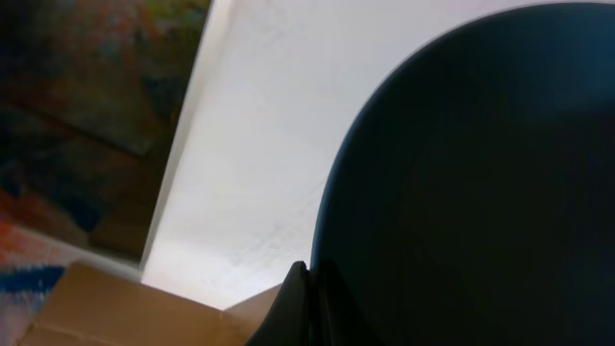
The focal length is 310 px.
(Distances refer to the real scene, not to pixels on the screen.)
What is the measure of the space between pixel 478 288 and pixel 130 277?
1407 millimetres

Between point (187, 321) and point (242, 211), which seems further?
point (187, 321)

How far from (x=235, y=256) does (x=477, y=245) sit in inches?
28.07

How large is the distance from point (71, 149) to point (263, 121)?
142.5cm

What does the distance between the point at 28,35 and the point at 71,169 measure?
31.56 inches

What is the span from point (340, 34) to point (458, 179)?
0.196 m

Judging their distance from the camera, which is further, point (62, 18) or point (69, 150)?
point (62, 18)

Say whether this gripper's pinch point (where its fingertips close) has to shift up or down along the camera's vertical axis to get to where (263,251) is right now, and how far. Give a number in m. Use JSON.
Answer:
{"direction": "down", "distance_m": 0.148}

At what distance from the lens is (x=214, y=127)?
0.414 metres

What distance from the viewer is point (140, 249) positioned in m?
1.315

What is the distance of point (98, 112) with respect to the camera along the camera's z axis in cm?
153.7

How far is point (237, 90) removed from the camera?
357 millimetres

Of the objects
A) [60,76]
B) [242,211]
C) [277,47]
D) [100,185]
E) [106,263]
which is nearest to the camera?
[277,47]

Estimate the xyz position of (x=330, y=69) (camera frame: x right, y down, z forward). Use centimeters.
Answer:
(2.5, -10.2, 31.1)

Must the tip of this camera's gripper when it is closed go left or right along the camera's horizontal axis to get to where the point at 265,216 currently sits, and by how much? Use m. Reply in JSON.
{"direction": "left", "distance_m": 0.072}

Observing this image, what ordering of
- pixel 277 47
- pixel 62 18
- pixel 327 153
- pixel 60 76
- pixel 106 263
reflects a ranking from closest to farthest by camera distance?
pixel 277 47, pixel 327 153, pixel 106 263, pixel 60 76, pixel 62 18

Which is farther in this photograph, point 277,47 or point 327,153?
point 327,153

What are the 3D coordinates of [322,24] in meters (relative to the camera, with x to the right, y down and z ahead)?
(0.016, -0.131, 0.277)

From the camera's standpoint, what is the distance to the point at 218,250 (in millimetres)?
776

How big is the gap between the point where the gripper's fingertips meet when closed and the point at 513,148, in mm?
116

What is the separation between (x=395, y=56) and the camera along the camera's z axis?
28.6 cm

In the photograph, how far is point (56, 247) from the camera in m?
1.192

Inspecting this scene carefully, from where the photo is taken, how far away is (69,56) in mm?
1611

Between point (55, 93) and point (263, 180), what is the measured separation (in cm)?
156.2

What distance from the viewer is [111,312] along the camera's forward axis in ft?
3.817

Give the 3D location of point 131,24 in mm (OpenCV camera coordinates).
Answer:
(-1065, -904, 1896)

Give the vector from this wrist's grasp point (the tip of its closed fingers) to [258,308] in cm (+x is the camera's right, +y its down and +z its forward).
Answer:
(-14.3, 38.3, 85.9)
